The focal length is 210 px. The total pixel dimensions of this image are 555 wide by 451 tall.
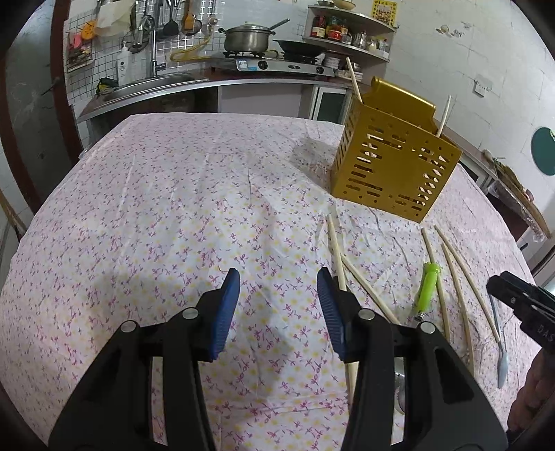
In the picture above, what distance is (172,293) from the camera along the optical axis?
0.157 m

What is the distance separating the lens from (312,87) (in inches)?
41.93

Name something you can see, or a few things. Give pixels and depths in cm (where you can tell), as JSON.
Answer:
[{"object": "yellow slotted utensil holder", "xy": [391, 170], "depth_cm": 23.4}, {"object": "pale blue spoon", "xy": [501, 360]}, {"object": "green-handled utensil", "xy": [428, 285], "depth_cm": 18.5}, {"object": "sink", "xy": [156, 83], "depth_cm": 76.7}, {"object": "pot", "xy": [245, 37]}]

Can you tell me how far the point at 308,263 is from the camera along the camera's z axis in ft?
0.659

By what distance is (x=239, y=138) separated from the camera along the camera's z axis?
0.349 meters

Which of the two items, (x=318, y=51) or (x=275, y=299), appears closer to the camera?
(x=275, y=299)

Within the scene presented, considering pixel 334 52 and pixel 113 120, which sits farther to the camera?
pixel 334 52

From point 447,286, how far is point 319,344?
0.621ft

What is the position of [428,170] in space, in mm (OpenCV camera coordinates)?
(193, -65, 218)

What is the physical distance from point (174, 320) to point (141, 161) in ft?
0.955

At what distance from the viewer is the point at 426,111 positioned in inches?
8.96

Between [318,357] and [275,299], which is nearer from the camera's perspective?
[318,357]

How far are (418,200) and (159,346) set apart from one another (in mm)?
316

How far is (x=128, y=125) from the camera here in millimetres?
358

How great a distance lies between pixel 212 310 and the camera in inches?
3.15

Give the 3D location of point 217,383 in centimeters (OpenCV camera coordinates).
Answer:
(-4.2, 11.4, 11.5)

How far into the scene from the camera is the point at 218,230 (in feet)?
0.688

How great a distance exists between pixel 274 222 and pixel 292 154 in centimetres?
15.2
